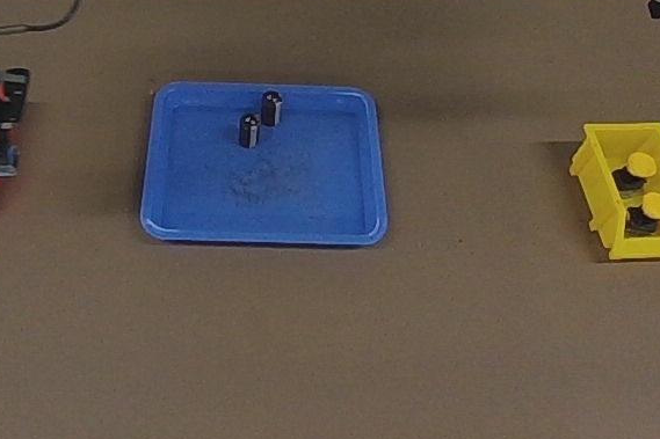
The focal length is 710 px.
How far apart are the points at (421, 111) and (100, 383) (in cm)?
61.0
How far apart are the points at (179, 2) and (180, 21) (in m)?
0.042
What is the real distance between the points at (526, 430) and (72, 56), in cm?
83.3
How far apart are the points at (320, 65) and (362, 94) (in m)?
0.101
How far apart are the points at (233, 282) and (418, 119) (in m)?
0.388
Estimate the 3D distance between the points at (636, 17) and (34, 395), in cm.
112.1
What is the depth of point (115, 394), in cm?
84.9
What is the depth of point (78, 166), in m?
1.033
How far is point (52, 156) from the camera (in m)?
1.041
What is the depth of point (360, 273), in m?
0.945
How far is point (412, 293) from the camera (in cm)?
92.9
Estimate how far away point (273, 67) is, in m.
1.145
